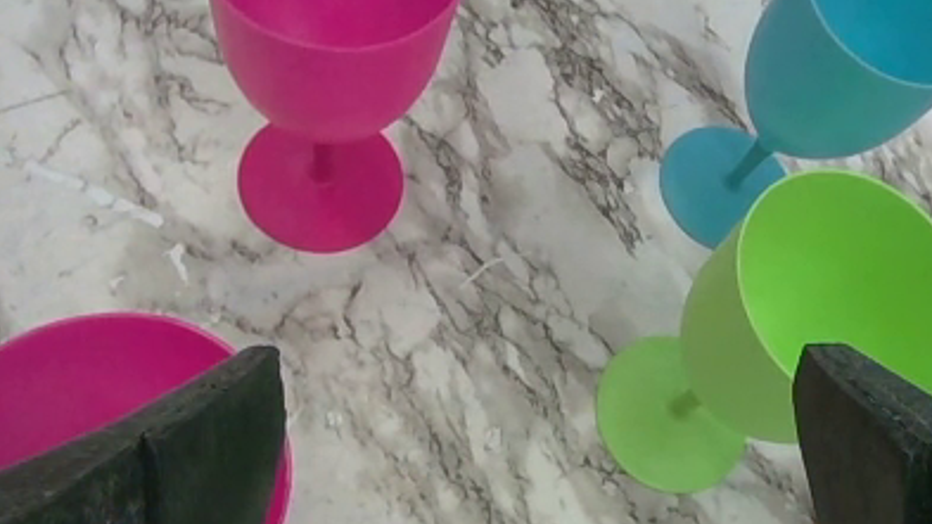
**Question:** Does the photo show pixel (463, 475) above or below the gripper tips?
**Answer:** below

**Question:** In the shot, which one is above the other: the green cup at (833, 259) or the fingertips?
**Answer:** the green cup at (833, 259)

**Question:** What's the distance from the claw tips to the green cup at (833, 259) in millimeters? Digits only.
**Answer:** 213

